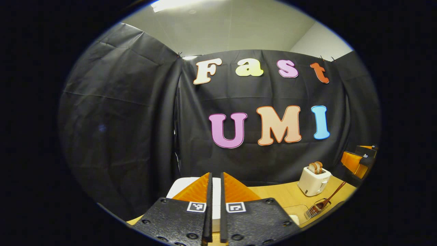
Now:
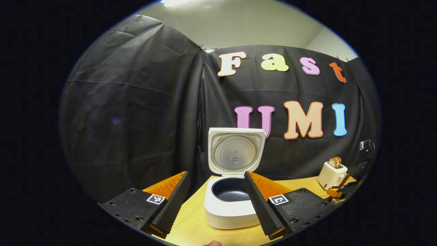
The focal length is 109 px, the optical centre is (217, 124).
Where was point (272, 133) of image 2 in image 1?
[246, 139]
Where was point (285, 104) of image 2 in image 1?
[258, 110]
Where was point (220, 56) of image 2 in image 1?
[197, 64]
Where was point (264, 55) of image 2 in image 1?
[239, 61]
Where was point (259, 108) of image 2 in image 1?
[232, 116]
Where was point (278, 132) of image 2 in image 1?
[252, 138]
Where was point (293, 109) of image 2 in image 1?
[266, 115]
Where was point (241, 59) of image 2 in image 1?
[217, 66]
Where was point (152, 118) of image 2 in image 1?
[127, 128]
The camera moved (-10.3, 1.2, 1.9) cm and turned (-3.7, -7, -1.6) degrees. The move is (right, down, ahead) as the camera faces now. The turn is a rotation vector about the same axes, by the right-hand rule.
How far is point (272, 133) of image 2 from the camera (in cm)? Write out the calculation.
Match in image 1: (246, 139)
Lens distortion: too large to triangulate
Estimated depth ≈ 70.7 cm
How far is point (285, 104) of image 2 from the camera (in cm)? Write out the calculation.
Match in image 1: (258, 110)
Lens distortion: too large to triangulate
Estimated depth ≈ 65.1 cm
